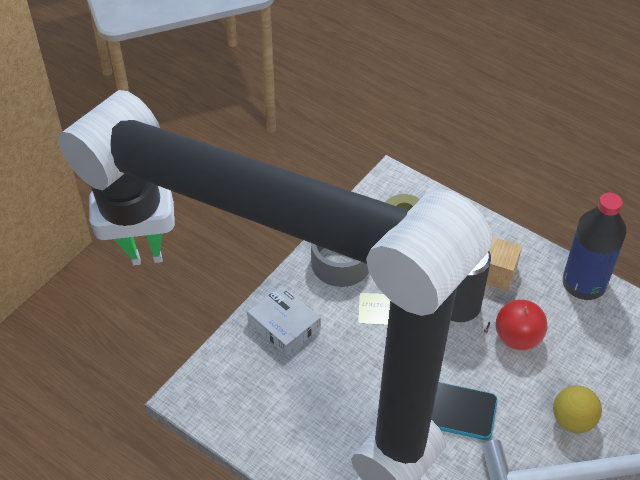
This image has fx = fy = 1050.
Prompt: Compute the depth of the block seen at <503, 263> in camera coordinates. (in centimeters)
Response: I'd estimate 153 cm.

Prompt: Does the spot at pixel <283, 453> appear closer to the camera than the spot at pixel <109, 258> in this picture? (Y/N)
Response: Y

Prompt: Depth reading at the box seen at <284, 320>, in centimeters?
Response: That's 150 cm.

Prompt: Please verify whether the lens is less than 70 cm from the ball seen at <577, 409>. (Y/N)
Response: N

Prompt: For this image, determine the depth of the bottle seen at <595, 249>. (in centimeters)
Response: The bottle seen at <595, 249> sits about 146 cm away.

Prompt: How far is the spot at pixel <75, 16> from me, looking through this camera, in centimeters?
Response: It's roughly 323 cm from the lens.

